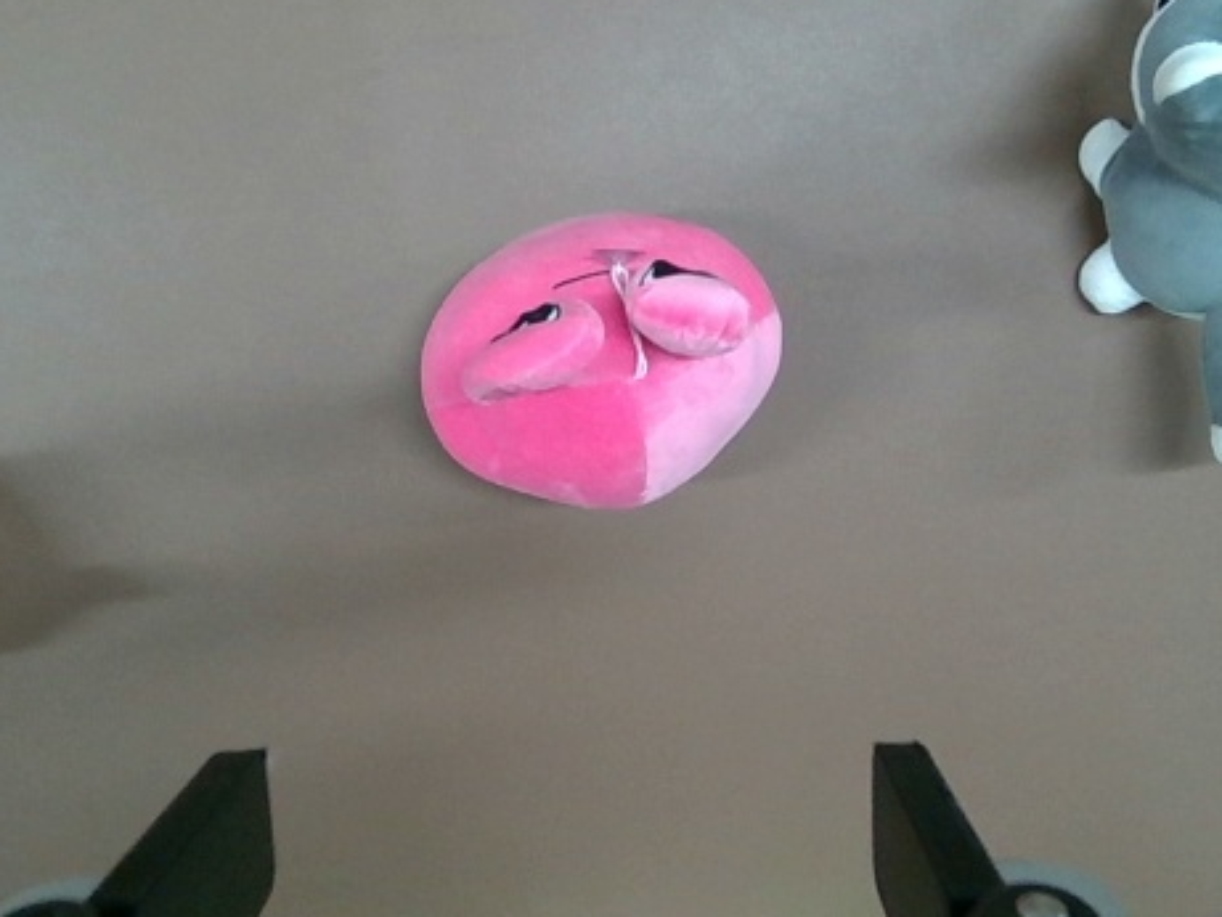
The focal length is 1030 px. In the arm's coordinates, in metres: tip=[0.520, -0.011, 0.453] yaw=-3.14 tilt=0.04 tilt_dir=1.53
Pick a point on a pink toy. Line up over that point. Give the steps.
Pink toy: pixel (595, 361)
Spot straight below the gripper: (611, 415)
Gap right in the picture: about -0.006 m
Gap up in the picture: about 0.027 m
Picture right, in the arm's axes = (cos(yaw), sin(yaw)) = (cos(-3.14), sin(-3.14)) = (-1.000, -0.002)
Picture up, in the arm's axes = (-sin(yaw), cos(yaw)) = (0.002, -1.000)
Move = gap right * picture right + gap up * picture up = -0.006 * (-1.000, -0.002) + 0.027 * (0.002, -1.000) = (0.006, -0.027) m
Target = tip + move = (0.520, -0.011) + (0.006, -0.027) = (0.526, -0.038) m
Distance to move = sqrt(0.006^2 + (-0.027)^2) = 0.028 m
Lined up before moving (within 0.02 m)? 0.028 >= 0.02, so no
